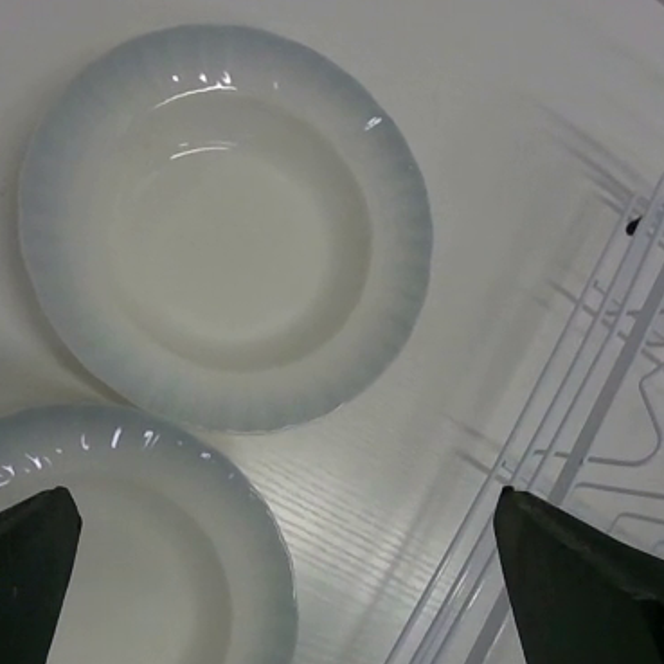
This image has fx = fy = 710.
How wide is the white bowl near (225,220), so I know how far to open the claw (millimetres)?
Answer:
Best guess: 182 millimetres.
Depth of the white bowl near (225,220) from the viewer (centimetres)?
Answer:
About 33.3 centimetres.
